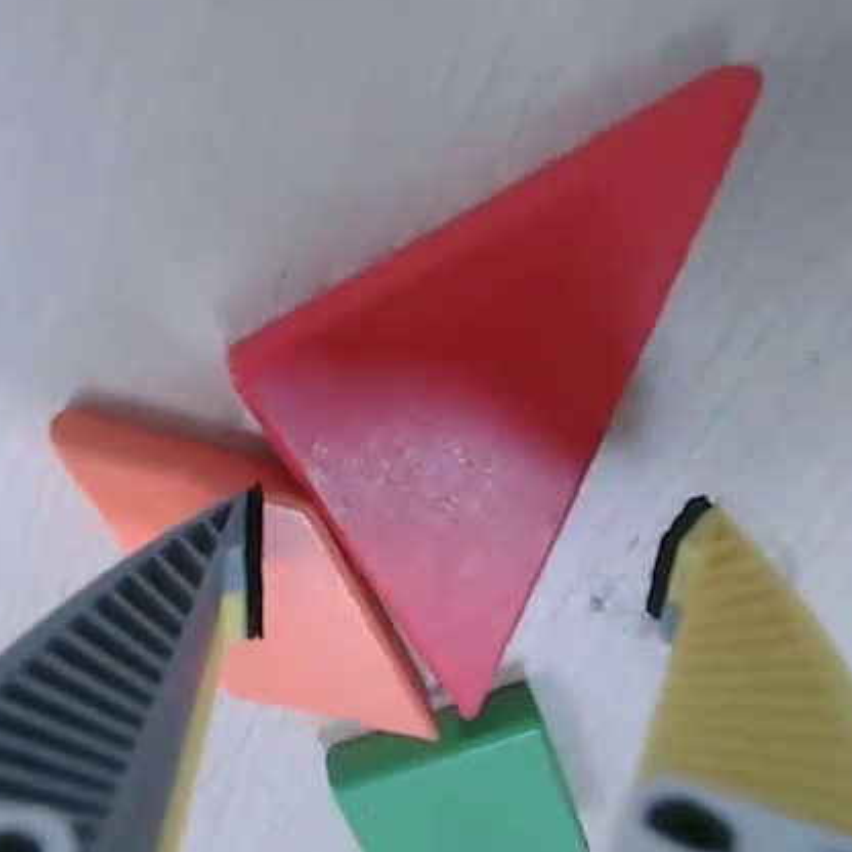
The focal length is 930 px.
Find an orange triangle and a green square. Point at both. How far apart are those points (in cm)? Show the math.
Orange triangle: pixel (306, 607), depth ≈ 13.4 cm
Green square: pixel (461, 801), depth ≈ 15.1 cm
Offset across the image ≈ 4.3 cm
Depth offset = 15.1 − 13.4 = 1.7 cm
Total distance = √(offset across the image² + depth offset²) = √(4.3² + 1.7²) = 4.6 cm
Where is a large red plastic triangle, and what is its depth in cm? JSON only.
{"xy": [490, 414], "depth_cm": 12.0}
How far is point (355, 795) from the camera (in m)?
0.15
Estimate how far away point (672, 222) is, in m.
0.11
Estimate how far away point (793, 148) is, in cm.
11.1
